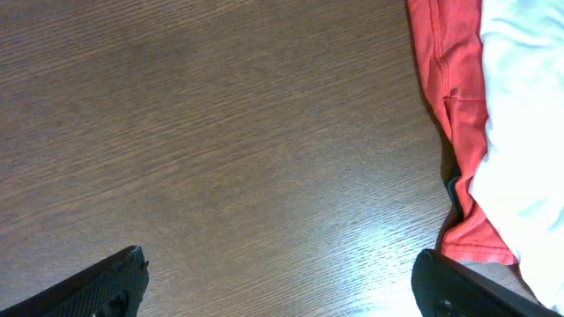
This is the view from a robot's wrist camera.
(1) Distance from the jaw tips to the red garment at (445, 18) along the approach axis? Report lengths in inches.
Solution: Roughly 7.0 inches.
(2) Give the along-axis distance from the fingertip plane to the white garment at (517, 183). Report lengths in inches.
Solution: Roughly 5.2 inches.
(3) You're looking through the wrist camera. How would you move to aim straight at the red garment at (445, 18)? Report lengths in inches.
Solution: 5.1 inches to the right, then 3.1 inches up.
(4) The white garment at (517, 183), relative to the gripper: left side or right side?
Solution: Right.
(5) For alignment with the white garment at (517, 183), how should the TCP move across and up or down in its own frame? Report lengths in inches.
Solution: 7.6 inches to the right, then 1.7 inches down.
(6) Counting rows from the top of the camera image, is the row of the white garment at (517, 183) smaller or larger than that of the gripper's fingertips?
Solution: Smaller.
